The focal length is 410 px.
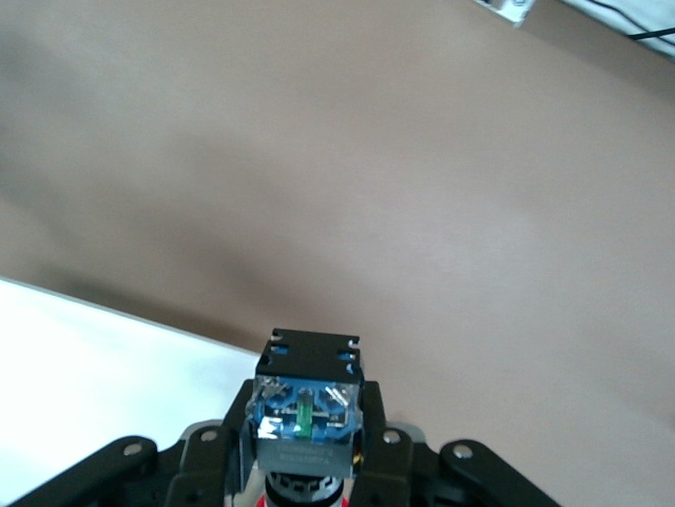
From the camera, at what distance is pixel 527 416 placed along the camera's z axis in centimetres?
41.2

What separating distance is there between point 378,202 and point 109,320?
0.27m

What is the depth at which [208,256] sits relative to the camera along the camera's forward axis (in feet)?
1.44

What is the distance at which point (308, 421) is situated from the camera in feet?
0.42

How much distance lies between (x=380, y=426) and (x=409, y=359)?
1.012ft

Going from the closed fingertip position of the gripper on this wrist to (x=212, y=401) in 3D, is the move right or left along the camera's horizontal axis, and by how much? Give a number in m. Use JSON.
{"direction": "left", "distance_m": 0.084}

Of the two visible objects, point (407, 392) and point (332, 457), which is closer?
point (332, 457)

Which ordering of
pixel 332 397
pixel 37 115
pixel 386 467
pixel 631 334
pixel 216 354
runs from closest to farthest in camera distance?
1. pixel 386 467
2. pixel 332 397
3. pixel 216 354
4. pixel 631 334
5. pixel 37 115

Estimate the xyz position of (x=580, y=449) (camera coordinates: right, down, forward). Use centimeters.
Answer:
(24.2, 19.5, 40.7)

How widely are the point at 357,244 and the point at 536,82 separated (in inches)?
9.61

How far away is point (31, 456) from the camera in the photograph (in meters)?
0.32

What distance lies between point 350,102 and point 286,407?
0.36 m

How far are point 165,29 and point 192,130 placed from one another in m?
0.12

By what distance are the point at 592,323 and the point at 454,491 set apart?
0.38 m

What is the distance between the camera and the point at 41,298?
294 millimetres

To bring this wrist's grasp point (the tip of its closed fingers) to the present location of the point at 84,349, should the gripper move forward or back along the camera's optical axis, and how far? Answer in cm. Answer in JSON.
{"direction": "forward", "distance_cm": 13.8}

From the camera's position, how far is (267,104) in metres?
0.43

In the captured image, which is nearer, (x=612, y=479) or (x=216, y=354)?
(x=216, y=354)

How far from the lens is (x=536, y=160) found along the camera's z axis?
410 mm

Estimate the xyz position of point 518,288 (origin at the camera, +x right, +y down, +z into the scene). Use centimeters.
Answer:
(18.0, 3.4, 41.2)

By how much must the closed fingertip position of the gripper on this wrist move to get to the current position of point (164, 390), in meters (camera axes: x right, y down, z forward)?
(-0.121, 0.041, 0.139)

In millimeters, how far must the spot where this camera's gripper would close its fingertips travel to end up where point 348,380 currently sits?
44

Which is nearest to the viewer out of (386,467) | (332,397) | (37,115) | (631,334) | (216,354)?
(386,467)

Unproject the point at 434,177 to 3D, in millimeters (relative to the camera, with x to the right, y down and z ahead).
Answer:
(96, -79, 419)

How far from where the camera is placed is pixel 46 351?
0.30m

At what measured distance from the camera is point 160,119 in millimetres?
440

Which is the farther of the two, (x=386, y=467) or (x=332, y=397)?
(x=332, y=397)
